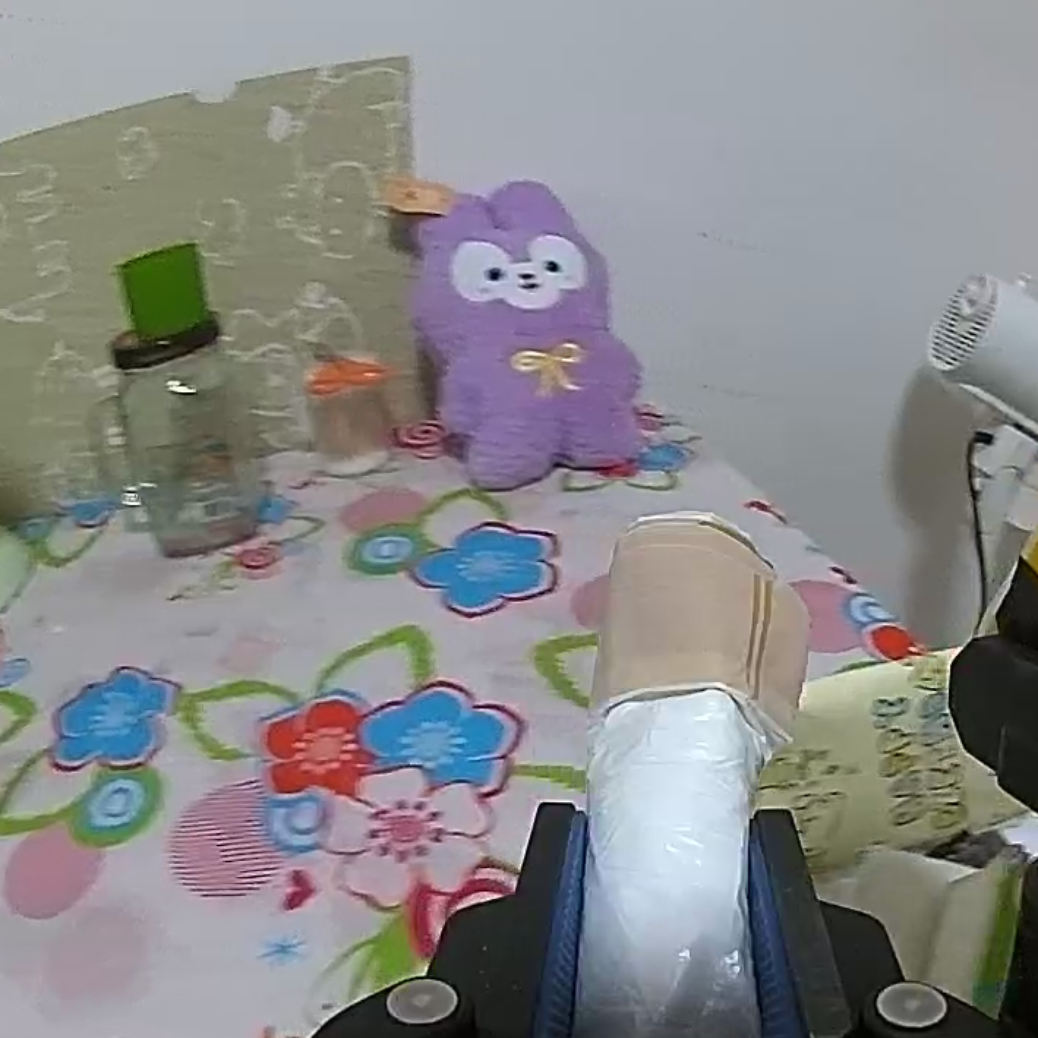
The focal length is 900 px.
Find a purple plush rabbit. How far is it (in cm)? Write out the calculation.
Location: (510, 305)
Edge pixels: (435, 360), (608, 311)
Apparent size = √((608 - 435)² + (360 - 311)²) = 180 px
Actual size ≈ 12.0 cm
Distance from the camera = focal length × actual size / apparent size = 900 × 12.0 / 180 = 60.0 cm
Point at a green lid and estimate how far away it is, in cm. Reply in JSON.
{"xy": [169, 278], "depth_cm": 43.7}
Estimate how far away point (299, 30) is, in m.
0.492
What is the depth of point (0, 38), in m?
0.398
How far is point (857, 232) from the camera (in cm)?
74.0
